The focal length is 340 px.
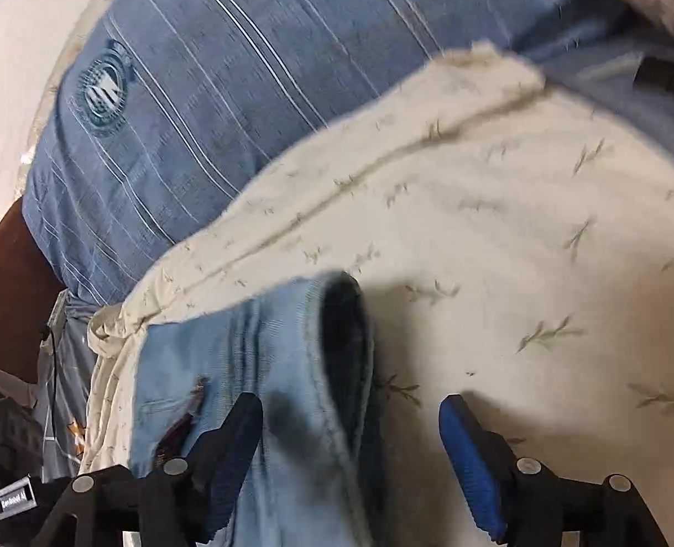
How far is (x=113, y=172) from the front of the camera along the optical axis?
0.457 m

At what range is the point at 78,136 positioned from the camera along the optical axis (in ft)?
1.409

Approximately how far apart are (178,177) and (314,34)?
0.884 ft

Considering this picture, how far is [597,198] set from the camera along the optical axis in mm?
118

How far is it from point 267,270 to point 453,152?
161 mm

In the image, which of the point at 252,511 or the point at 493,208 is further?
the point at 493,208

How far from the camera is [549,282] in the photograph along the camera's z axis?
0.116 m

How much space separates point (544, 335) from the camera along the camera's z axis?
0.352ft

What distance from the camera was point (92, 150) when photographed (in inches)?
17.31

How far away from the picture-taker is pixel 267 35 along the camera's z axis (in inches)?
11.71

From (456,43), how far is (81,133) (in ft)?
1.870

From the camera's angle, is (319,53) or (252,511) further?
(319,53)

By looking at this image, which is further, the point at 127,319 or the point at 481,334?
the point at 127,319

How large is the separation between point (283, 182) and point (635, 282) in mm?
297

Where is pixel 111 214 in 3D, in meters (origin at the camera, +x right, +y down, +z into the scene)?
(-0.399, -0.116, 0.507)

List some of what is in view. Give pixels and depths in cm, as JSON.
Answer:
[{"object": "pants", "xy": [297, 384], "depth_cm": 12.4}]

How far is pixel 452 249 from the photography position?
0.155 m

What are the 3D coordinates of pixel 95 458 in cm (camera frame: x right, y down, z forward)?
(-40.0, 28.9, 39.1)
